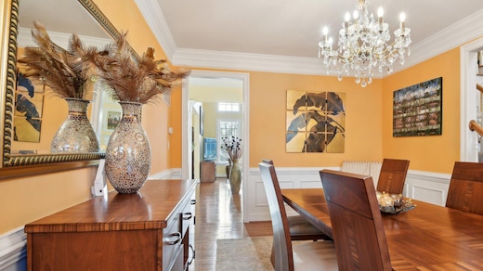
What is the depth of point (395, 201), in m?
1.67
